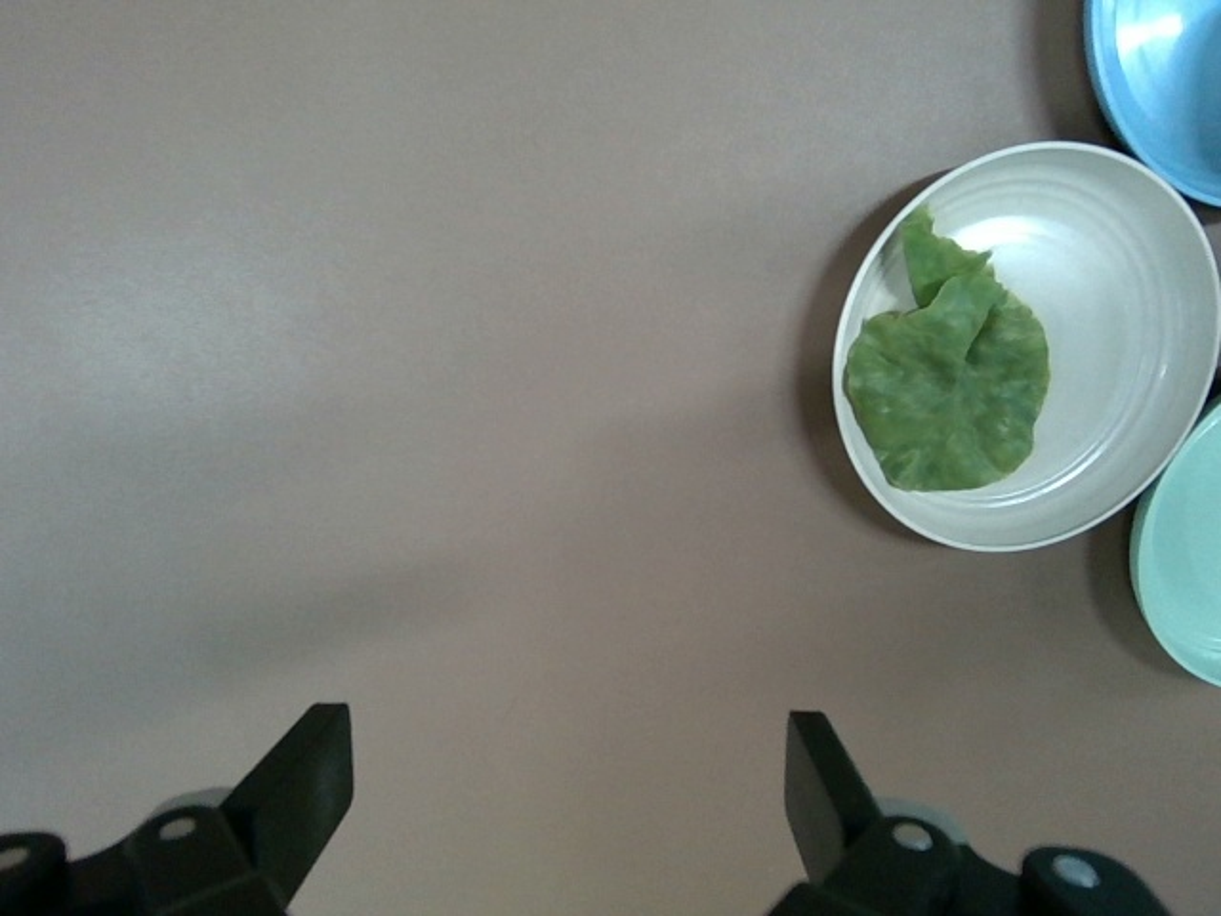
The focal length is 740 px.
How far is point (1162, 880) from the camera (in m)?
0.48
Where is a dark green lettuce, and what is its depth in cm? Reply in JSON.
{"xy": [949, 378], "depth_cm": 36.4}
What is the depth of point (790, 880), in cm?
45.4
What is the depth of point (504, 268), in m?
0.35
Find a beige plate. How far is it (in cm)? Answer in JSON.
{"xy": [1128, 250], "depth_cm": 36.2}
